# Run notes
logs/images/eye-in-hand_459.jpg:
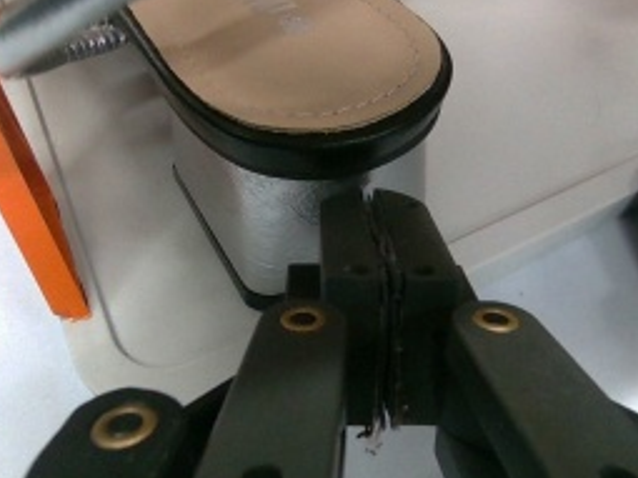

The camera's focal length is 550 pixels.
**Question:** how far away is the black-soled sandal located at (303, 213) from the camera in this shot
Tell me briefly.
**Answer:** That's 0.091 metres.

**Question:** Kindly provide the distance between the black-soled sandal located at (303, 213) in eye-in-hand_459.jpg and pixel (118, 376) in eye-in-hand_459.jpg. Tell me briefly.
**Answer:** They're about 0.057 metres apart.

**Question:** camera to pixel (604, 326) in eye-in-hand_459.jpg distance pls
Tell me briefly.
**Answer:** About 0.135 metres from the camera.

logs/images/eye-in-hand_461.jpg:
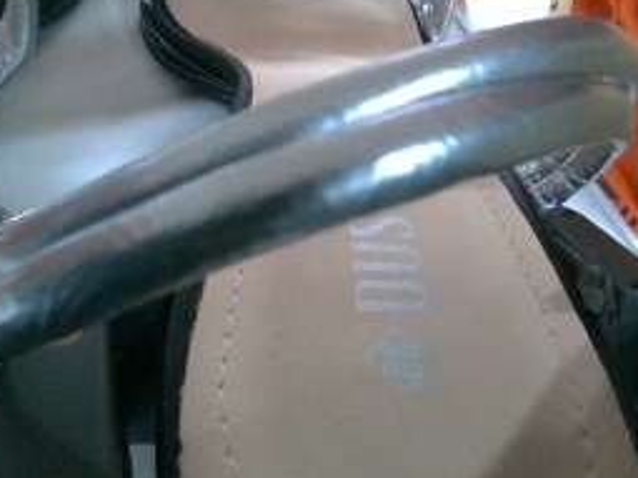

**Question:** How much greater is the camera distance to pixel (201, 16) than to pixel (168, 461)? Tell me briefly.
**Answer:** Just about 0.087 metres.

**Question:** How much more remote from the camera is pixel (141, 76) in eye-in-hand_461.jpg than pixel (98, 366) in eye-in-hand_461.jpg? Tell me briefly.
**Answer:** Something like 0.098 metres.

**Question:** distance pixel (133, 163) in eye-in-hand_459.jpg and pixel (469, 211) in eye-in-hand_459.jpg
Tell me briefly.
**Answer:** It comes to 0.091 metres.

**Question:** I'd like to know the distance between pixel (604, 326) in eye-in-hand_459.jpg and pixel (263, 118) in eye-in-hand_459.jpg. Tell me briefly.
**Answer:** The distance is about 0.102 metres.

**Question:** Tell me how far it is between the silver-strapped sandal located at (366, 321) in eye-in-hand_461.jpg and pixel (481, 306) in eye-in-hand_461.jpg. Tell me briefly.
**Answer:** About 0.017 metres, straight-line.

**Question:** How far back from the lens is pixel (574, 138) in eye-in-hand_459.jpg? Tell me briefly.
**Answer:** I'd estimate 0.158 metres.

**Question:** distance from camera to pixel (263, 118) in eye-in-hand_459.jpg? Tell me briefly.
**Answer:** 0.089 metres.

